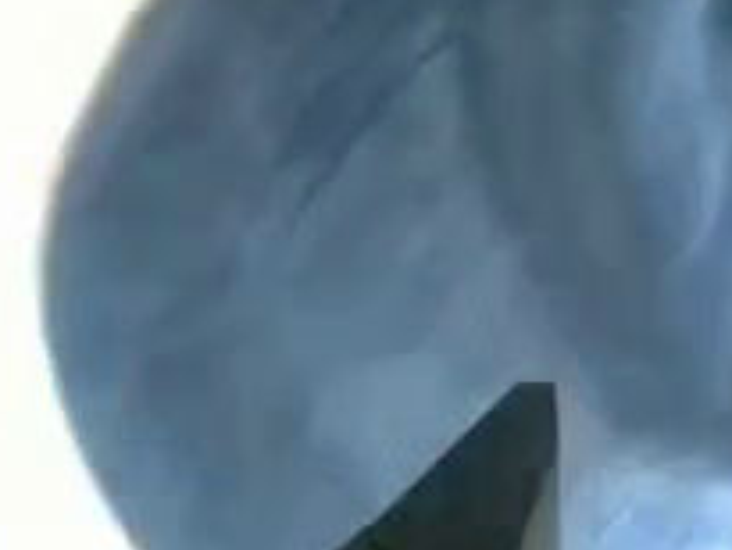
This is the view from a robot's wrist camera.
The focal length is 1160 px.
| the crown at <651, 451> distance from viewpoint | 0.195 m. |
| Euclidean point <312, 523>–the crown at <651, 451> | 0.061 m. |
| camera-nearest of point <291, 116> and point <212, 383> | Point <291, 116>. |
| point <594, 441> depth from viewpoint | 0.195 m. |
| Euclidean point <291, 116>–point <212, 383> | 0.050 m. |
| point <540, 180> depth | 0.169 m. |
